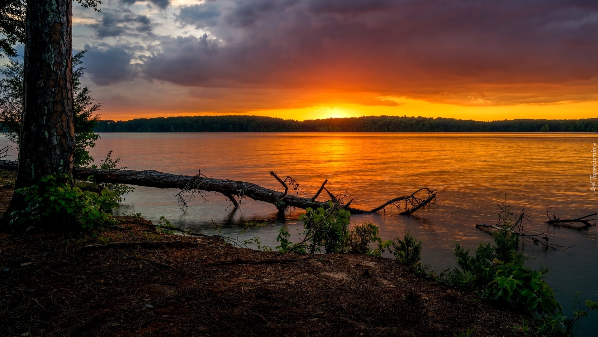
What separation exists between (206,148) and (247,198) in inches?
2085

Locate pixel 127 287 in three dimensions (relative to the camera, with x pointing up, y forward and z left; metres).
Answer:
(-1.62, 4.69, 2.34)

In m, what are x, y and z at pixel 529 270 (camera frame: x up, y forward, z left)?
(-1.58, 5.33, -3.58)

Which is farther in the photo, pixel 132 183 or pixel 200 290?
pixel 132 183

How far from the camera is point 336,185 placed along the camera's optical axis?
76.8 feet

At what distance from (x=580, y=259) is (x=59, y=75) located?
13.2 metres

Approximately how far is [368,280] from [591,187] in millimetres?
23198

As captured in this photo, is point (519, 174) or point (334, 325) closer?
point (334, 325)

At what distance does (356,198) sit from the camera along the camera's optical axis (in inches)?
738

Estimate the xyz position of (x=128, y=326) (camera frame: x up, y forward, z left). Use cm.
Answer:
(-172, 374, 185)

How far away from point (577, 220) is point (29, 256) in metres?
15.3

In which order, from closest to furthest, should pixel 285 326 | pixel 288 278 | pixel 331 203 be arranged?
pixel 285 326
pixel 288 278
pixel 331 203

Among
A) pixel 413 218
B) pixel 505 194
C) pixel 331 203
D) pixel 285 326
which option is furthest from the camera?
pixel 505 194

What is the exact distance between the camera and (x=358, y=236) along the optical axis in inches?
327

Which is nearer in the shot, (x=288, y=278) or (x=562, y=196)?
(x=288, y=278)

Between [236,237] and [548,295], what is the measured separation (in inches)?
319

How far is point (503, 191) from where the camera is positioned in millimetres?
20125

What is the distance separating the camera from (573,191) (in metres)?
20.0

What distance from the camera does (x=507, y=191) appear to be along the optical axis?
20188mm

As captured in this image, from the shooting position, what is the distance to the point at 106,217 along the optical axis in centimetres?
680

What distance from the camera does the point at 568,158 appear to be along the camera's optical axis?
41812mm

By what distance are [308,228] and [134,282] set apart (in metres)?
4.89

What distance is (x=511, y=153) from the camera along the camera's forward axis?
53938 mm
